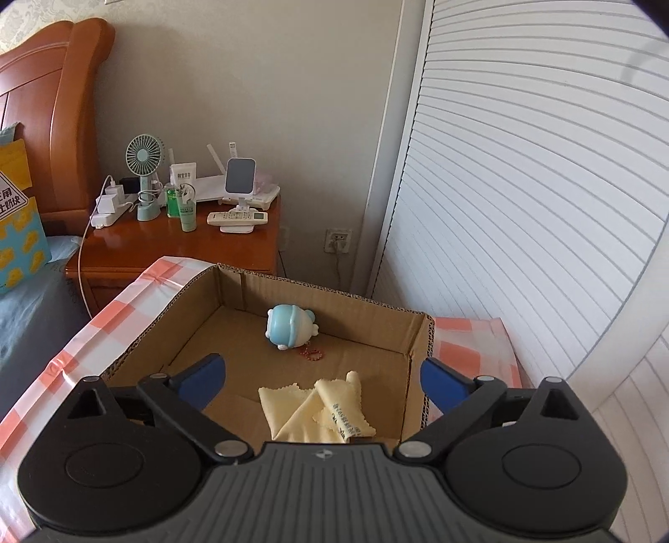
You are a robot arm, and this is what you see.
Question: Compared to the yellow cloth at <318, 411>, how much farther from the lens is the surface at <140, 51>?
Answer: 11.6 in

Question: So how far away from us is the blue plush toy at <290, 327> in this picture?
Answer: 12.2 in

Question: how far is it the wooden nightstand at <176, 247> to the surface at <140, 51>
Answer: 23.5 in

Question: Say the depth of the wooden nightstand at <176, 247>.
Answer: 23.3 in

